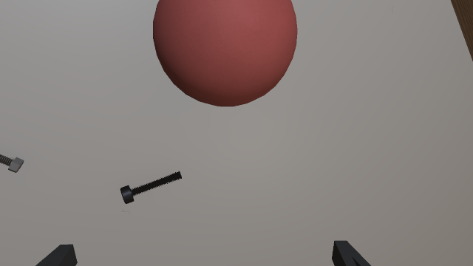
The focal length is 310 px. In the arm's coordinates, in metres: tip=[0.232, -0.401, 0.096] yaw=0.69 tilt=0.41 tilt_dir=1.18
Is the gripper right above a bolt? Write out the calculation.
Bolt: pixel (145, 188)
Where the gripper would land: (170, 187)
Error right in the picture ~ -0.015 m
Error up in the picture ~ 0.004 m
Picture right, in the arm's axes = (cos(yaw), sin(yaw)) = (cos(0.69), sin(0.69)) = (0.771, 0.637)
Picture up, in the arm's axes = (-sin(yaw), cos(yaw)) = (-0.637, 0.771)
Move = error right * picture right + error up * picture up = -0.015 * (0.771, 0.637) + 0.004 * (-0.637, 0.771) = (-0.014, -0.006) m
Goal = tip + move = (0.232, -0.401) + (-0.014, -0.006) = (0.218, -0.407) m
Length of the move = sqrt((-0.014)**2 + (-0.006)**2) = 0.015 m
Lined up (within 0.02 m)? 0.015 < 0.02, so yes
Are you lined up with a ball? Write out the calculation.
Ball: pixel (225, 46)
Where the gripper would land: (170, 187)
Error right in the picture ~ 0.012 m
Error up in the picture ~ 0.076 m
Picture right, in the arm's axes = (cos(yaw), sin(yaw)) = (cos(0.69), sin(0.69)) = (0.771, 0.637)
Picture up, in the arm's axes = (-sin(yaw), cos(yaw)) = (-0.637, 0.771)
Move = error right * picture right + error up * picture up = 0.012 * (0.771, 0.637) + 0.076 * (-0.637, 0.771) = (-0.039, 0.066) m
Goal = tip + move = (0.232, -0.401) + (-0.039, 0.066) = (0.193, -0.335) m
Length of the move = sqrt((-0.039)**2 + 0.066**2) = 0.077 m
Lined up (within 0.02 m)? 0.077 >= 0.02, so no
